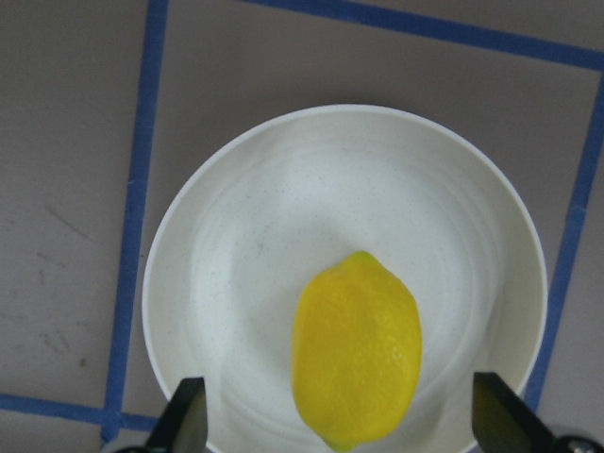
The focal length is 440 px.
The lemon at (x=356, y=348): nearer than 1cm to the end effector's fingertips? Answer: no
